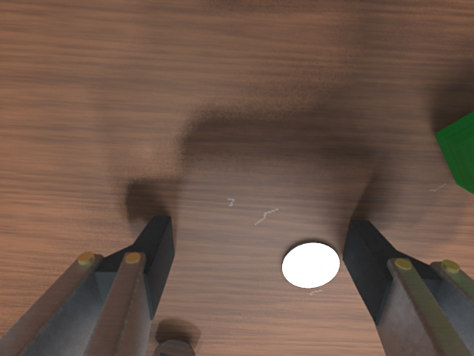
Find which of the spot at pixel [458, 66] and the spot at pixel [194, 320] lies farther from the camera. The spot at pixel [194, 320], I'd say.
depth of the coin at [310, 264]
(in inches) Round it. It's about 5 in away.
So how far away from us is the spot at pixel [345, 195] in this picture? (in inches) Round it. Maybe 4 in.
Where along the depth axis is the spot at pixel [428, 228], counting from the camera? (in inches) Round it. About 5 in.
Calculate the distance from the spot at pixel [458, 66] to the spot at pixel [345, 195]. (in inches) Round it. Best guess: 2 in.
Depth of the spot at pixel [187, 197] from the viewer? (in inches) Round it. It's about 4 in away.
